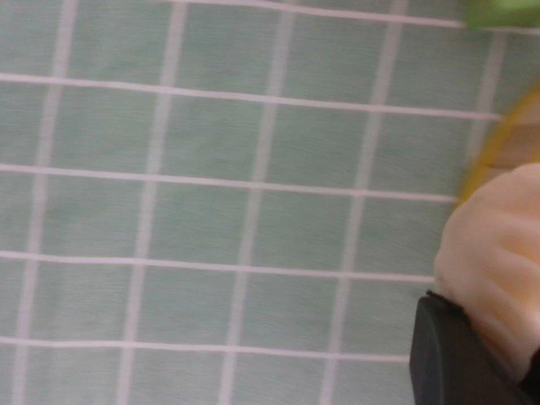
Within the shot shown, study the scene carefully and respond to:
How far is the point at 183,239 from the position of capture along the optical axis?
23.0 cm

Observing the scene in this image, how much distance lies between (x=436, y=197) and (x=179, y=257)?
120 millimetres

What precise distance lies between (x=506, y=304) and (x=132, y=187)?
0.559 feet

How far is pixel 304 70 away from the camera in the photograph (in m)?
0.225

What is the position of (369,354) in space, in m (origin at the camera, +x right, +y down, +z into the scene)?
(0.046, 0.071, 0.236)

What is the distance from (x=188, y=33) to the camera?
0.733 feet

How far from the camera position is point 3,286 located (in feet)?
0.760

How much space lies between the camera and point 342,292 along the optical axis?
0.233 m

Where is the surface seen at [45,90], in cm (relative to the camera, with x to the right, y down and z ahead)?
(-9.8, -4.9, 22.5)

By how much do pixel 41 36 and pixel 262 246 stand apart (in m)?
0.133

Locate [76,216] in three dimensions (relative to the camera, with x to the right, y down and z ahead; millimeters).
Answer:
(-87, 6, 229)

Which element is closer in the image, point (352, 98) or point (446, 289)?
point (446, 289)

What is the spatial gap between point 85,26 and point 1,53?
3.9 centimetres

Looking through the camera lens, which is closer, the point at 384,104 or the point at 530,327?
the point at 530,327

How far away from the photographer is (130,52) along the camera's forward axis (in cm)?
22.4

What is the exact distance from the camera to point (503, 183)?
10.7cm

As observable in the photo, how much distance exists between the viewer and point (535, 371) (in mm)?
95

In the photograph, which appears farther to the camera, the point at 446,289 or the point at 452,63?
the point at 452,63

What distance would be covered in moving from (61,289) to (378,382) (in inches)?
5.99

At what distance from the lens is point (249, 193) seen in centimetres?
22.9

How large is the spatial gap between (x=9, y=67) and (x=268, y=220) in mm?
131
